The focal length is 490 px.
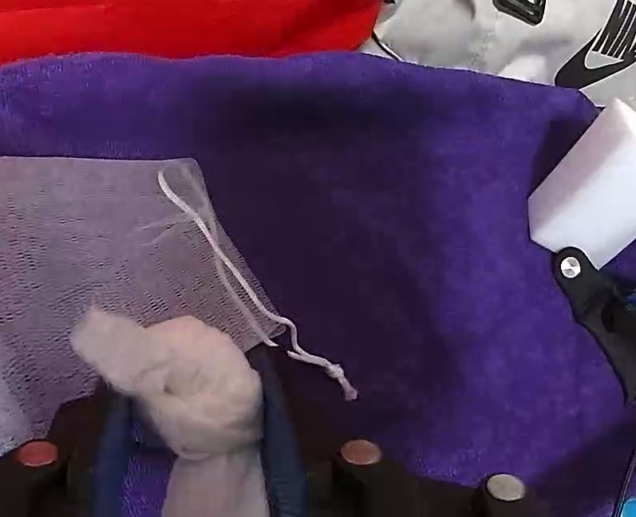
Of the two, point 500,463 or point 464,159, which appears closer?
point 500,463

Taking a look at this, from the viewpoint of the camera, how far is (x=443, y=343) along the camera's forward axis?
0.193 meters

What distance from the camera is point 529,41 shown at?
0.227 metres

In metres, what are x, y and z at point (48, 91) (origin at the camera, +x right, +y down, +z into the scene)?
(-0.090, -0.058, 0.142)

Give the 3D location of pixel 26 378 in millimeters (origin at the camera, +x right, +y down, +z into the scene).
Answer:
(-71, 32, 105)

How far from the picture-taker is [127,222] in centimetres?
15.0

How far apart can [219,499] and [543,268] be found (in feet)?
0.648

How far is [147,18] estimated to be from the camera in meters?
0.155

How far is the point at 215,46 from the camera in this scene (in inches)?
7.10

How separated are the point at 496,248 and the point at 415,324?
66 millimetres

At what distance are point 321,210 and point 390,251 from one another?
0.033 m

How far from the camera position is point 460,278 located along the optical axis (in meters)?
0.210

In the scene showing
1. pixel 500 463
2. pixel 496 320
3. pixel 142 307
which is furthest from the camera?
pixel 496 320

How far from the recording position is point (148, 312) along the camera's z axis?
142 millimetres

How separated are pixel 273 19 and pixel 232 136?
2.01 inches

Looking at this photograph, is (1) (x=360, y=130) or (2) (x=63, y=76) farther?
(1) (x=360, y=130)

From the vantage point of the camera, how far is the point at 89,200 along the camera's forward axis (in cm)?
14.3
